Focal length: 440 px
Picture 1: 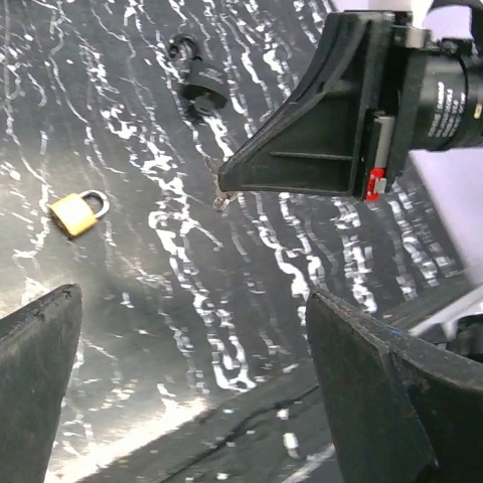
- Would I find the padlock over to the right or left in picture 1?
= left
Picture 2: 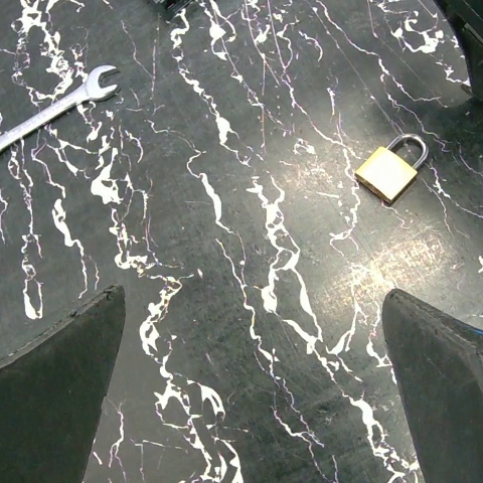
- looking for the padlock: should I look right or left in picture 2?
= right
